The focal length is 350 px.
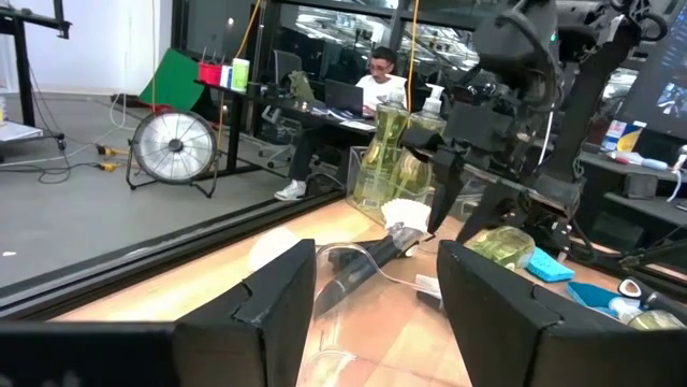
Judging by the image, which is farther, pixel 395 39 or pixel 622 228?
pixel 395 39

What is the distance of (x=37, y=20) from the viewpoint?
266.0 cm

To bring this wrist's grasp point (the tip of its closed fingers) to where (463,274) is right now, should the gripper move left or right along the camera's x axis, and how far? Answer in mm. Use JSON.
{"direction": "right", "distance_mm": 19}

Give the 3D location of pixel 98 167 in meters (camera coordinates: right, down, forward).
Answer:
(-2.064, -0.246, 2.861)

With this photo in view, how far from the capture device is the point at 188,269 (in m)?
0.378

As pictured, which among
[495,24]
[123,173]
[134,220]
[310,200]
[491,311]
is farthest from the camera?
[123,173]

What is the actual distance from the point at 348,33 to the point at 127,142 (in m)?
2.608

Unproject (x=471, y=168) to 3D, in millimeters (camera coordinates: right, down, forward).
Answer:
(132, -30, 367)

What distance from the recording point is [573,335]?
5.2 cm

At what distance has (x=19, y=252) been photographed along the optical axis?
67.66 inches

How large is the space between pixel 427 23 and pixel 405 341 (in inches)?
146.35

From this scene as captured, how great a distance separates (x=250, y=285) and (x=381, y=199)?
0.592 meters

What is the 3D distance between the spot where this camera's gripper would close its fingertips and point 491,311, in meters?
0.042

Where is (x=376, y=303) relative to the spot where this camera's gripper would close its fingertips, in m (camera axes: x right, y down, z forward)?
(0.024, 0.103, 0.288)

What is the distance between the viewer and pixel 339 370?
0.298 meters

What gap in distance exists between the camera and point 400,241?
0.470 meters

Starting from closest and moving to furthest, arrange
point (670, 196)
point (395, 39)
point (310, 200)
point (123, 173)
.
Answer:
point (310, 200)
point (670, 196)
point (123, 173)
point (395, 39)

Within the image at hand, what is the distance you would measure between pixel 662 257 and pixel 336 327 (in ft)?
2.218

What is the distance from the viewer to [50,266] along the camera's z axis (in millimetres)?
1667

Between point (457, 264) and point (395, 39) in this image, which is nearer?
point (457, 264)

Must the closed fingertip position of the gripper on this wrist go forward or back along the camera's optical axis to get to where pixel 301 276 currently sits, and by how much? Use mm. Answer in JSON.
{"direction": "back", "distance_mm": 25}

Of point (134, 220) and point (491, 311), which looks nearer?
point (491, 311)

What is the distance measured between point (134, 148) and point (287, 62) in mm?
1397

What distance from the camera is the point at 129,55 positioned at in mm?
4837

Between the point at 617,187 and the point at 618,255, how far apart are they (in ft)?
2.326

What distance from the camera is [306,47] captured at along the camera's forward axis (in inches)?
157.08

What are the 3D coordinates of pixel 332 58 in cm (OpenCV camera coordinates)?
(-16.2, -156.4, 393.1)
